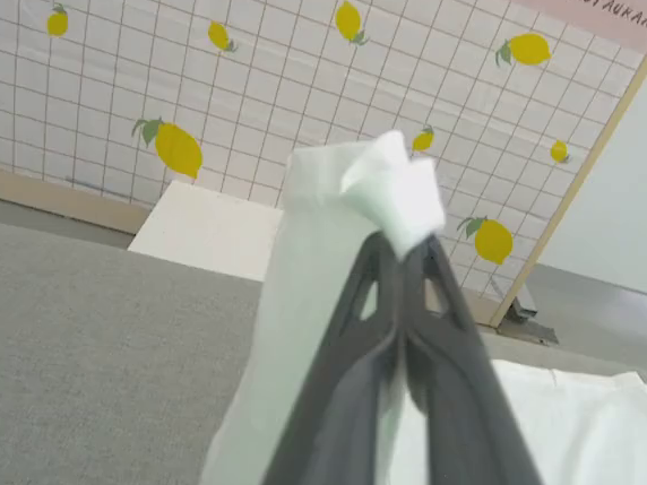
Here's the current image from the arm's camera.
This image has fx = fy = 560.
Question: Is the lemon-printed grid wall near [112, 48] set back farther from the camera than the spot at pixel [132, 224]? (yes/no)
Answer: No

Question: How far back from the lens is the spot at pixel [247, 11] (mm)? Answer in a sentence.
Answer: The depth of the spot at pixel [247, 11] is 829 mm.

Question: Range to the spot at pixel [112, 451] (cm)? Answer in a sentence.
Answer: The spot at pixel [112, 451] has a depth from the camera of 35.2 cm.

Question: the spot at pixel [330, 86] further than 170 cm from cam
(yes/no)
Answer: No

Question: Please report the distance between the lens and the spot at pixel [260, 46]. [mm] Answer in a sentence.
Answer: In camera coordinates, the spot at pixel [260, 46] has a depth of 859 mm.

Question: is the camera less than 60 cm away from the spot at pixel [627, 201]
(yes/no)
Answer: No

